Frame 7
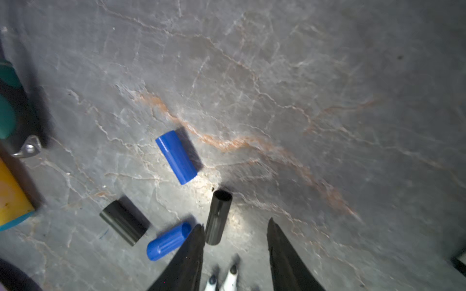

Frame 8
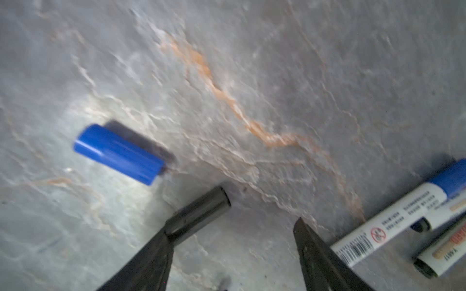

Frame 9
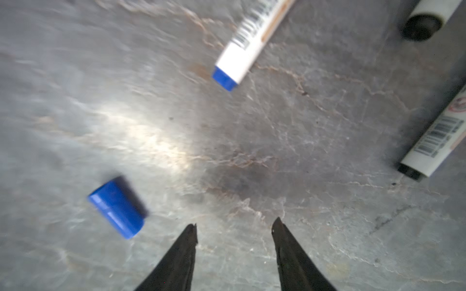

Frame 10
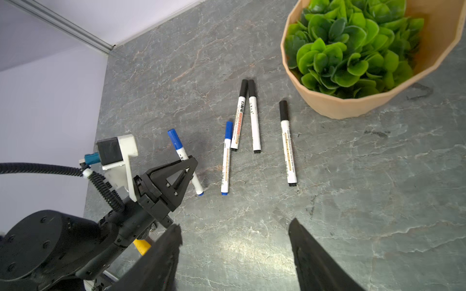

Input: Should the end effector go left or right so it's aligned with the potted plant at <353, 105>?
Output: The side of the gripper that the potted plant at <353, 105> is on is the right.
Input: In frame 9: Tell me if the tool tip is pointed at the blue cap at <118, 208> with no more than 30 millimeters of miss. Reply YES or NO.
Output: NO
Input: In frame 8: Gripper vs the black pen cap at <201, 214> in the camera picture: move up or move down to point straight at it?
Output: In my own camera frame, to point at the black pen cap at <201, 214> I have to go up.
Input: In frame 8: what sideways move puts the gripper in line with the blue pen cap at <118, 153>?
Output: For the fingers to line up with the blue pen cap at <118, 153>, the hand should shift 52 millimeters left.
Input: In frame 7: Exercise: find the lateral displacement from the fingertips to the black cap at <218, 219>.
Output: With respect to the gripper tips, the lateral displacement of the black cap at <218, 219> is 11 millimeters left.
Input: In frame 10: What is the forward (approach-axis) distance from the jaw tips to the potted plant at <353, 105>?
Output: The gripper's remaining advance to be level with the potted plant at <353, 105> is 87 millimeters.
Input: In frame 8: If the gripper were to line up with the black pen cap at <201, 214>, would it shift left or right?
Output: Relative to the gripper, the black pen cap at <201, 214> is on the left.
